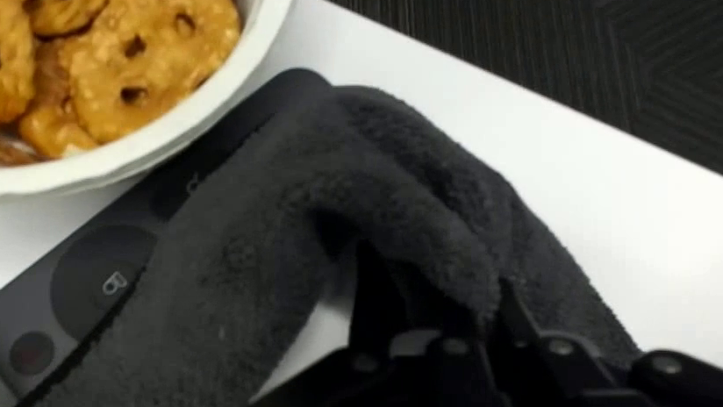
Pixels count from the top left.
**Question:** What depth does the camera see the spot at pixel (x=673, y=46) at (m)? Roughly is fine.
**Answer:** It's 1.19 m away.

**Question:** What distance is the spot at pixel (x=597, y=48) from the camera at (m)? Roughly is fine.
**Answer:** About 1.17 m from the camera.

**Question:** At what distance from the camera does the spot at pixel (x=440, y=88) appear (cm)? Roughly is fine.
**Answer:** 23 cm or so.

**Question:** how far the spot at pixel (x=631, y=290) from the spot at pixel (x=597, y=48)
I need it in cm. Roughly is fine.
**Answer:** Around 106 cm.

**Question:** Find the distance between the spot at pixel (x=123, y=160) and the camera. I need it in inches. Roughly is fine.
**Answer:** About 6 in.

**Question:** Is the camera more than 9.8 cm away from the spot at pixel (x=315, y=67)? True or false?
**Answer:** true

